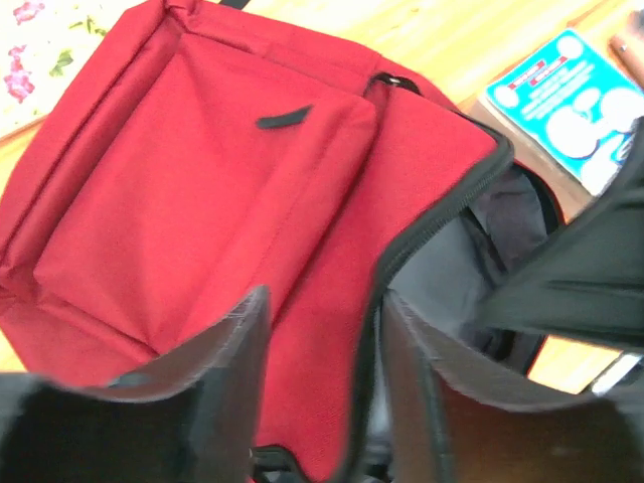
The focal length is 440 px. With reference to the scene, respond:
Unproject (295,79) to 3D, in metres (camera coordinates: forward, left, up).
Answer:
(0.378, 0.023, 0.140)

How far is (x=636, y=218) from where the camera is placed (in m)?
0.167

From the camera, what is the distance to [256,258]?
346 millimetres

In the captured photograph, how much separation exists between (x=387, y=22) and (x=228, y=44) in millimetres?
170

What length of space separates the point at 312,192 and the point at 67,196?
0.191 metres

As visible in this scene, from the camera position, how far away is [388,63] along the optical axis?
1.238 ft

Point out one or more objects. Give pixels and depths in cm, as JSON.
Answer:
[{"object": "blue book", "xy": [569, 111], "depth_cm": 38.6}, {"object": "student bag", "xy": [196, 181], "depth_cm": 36.1}]

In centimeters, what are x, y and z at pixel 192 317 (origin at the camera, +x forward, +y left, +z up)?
(33.5, 9.9, -5.8)

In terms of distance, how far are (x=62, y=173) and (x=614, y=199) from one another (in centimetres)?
35.7

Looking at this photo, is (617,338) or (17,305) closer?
(617,338)

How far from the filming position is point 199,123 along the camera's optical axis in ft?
1.208

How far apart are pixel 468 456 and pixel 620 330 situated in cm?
15.8

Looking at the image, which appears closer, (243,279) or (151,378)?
(151,378)

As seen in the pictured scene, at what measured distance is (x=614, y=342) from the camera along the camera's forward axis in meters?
0.177

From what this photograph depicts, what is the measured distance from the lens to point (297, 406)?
0.328 metres

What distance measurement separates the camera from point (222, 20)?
1.230ft

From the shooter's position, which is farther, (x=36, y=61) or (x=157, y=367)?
(x=36, y=61)

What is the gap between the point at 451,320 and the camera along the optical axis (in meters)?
0.348
